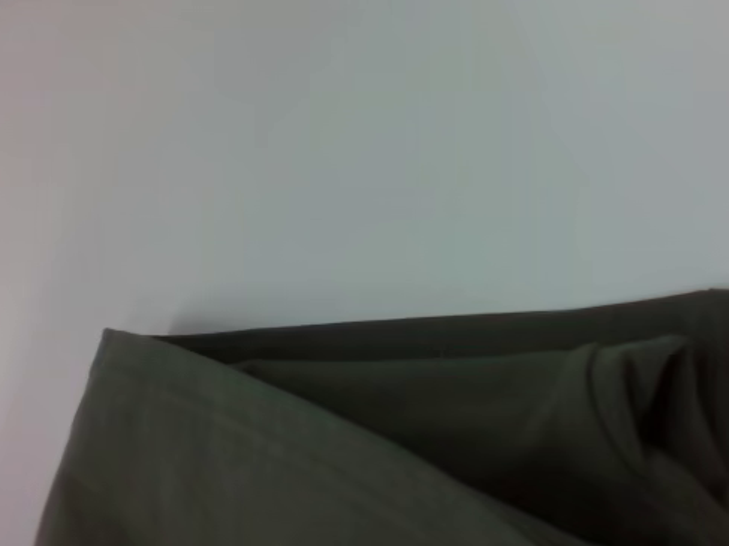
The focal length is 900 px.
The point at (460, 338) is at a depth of 29.0 cm.
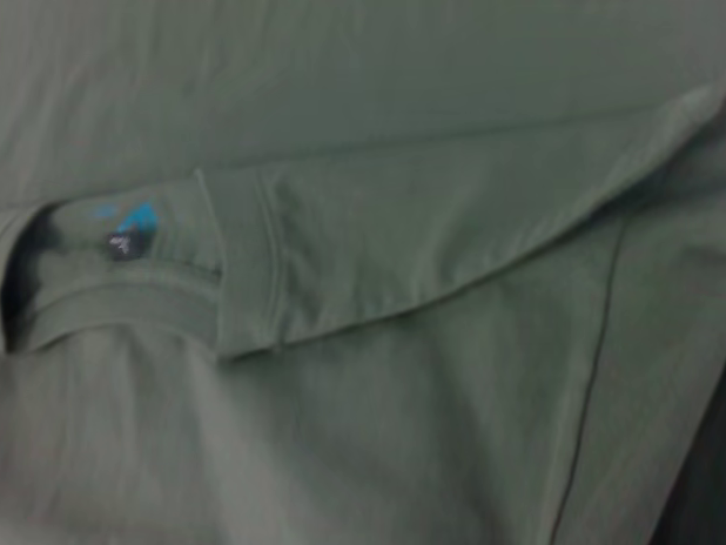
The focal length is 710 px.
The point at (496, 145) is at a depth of 25.2 cm.
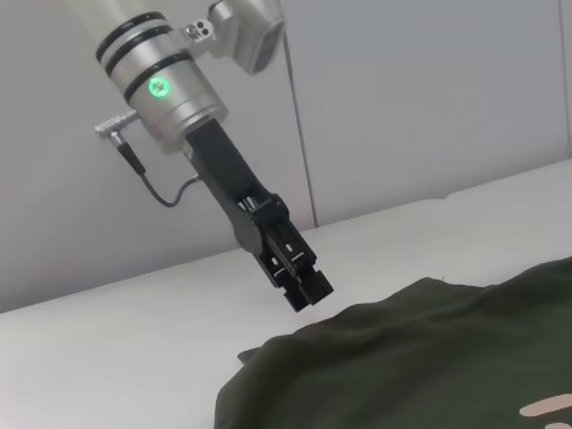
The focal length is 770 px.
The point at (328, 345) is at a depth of 50.7 cm.
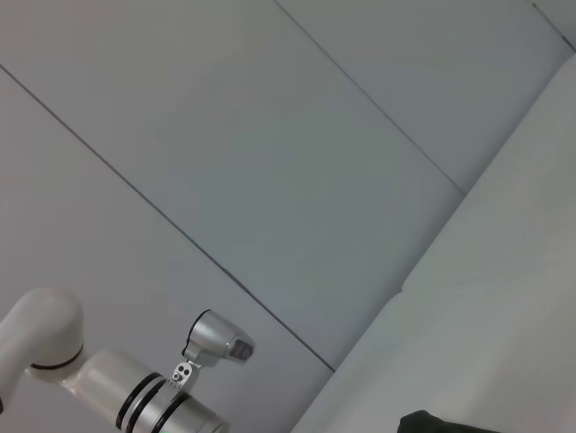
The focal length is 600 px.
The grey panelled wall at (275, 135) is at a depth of 95.8 cm.
